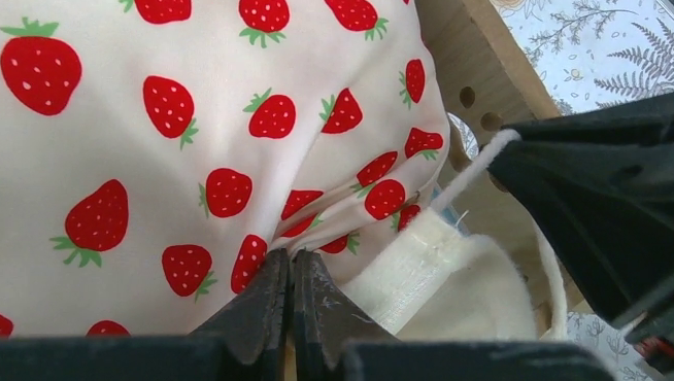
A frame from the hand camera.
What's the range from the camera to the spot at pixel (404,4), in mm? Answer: 153 mm.
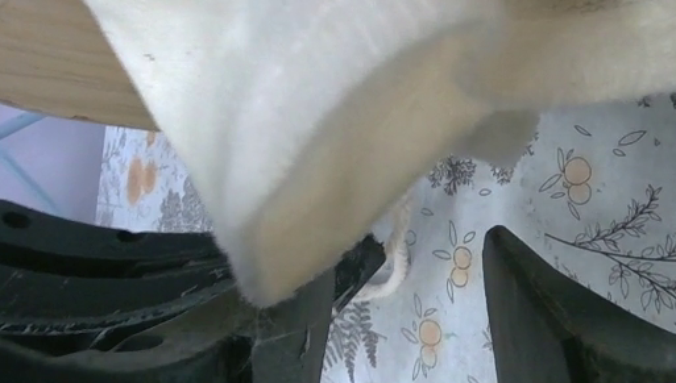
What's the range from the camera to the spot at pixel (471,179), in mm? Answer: 226 mm.
